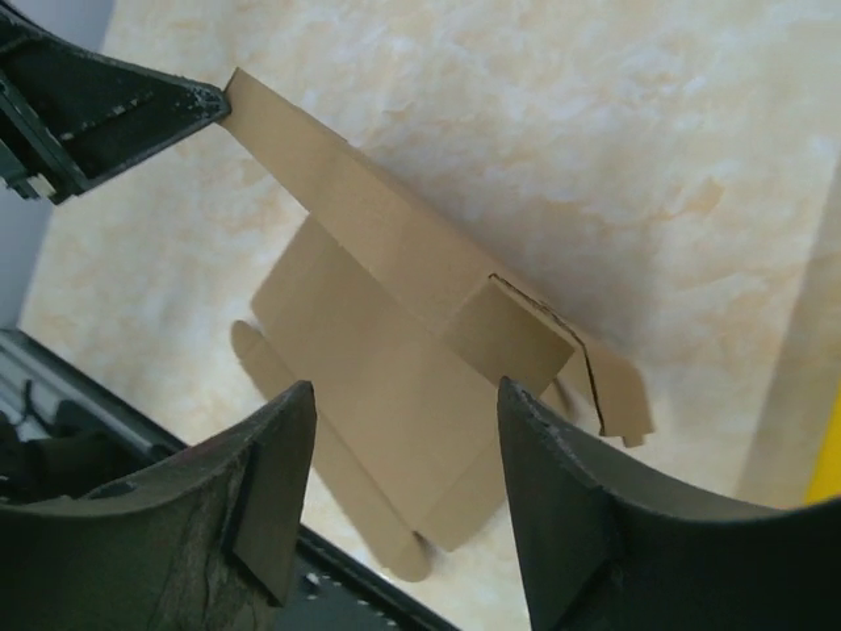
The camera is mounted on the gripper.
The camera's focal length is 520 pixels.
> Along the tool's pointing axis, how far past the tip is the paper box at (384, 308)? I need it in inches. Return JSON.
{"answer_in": 6.1}
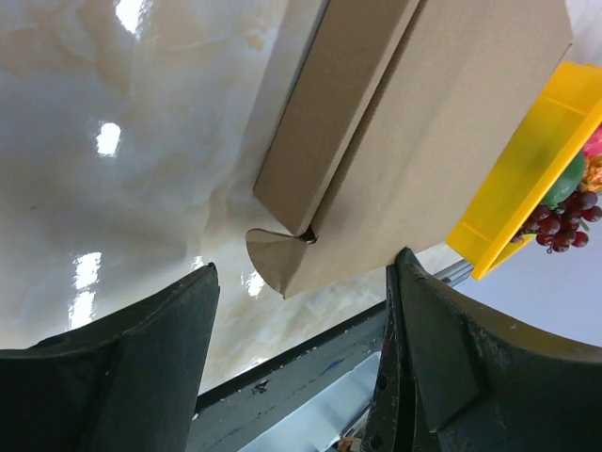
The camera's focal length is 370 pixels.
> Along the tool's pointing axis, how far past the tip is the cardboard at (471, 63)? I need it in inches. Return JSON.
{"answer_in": 2.4}
